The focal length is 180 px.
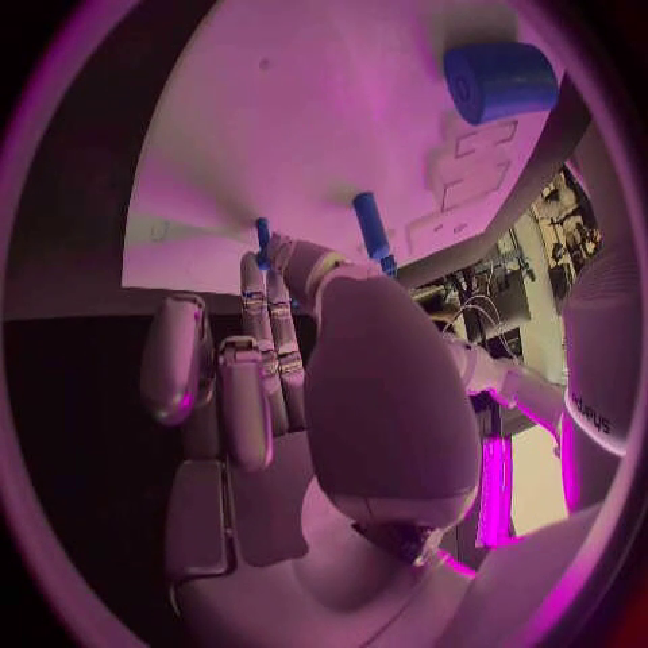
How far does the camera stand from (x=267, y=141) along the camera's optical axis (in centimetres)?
7.2

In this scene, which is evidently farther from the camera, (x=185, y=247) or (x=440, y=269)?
(x=440, y=269)

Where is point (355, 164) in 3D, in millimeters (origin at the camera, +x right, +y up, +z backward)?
(23, 84, -100)

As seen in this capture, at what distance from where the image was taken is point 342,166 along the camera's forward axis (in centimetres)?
10.0

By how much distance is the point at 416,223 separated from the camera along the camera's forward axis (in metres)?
0.185

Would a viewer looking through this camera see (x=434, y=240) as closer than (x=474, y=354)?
Yes

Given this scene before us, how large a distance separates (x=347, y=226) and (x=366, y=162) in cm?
6.7

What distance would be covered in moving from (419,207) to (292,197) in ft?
0.438

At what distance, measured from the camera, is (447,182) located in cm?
10.6

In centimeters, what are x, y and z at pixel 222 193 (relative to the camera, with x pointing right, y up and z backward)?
(-5.9, 6.3, -9.0)

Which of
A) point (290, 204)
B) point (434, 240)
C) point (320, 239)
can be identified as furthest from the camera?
point (434, 240)

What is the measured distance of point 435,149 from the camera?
92mm

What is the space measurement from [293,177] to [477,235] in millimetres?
384

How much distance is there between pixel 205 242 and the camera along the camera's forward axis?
12.1 cm

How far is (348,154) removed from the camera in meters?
0.092

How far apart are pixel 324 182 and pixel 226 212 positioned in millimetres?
69

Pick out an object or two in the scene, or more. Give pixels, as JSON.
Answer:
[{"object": "small blue peg", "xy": [263, 242]}]

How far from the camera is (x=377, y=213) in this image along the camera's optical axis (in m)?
0.114
